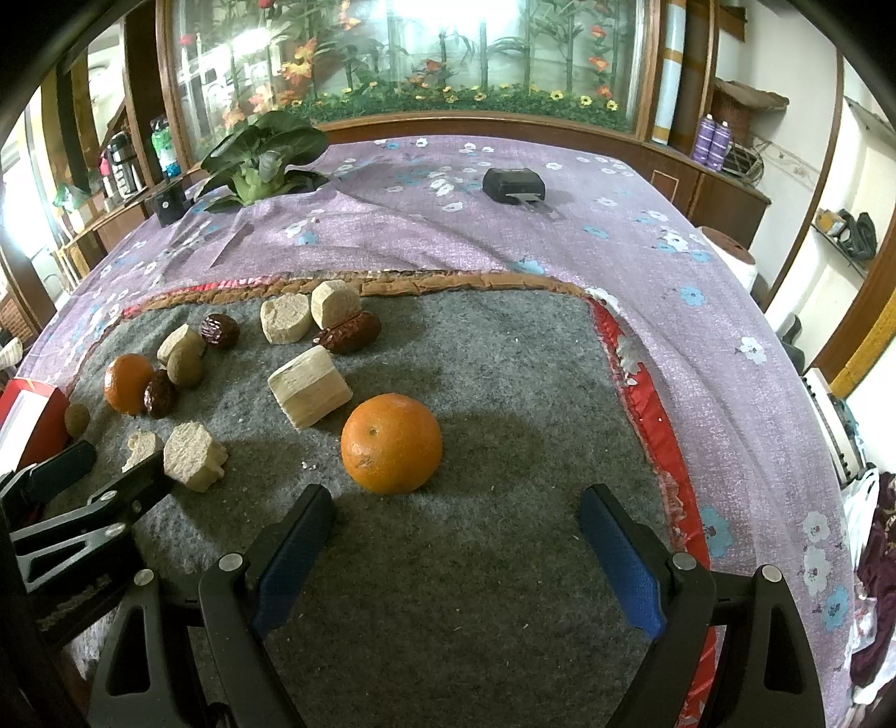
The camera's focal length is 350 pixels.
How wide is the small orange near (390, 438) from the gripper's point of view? 3.2 centimeters, roughly.
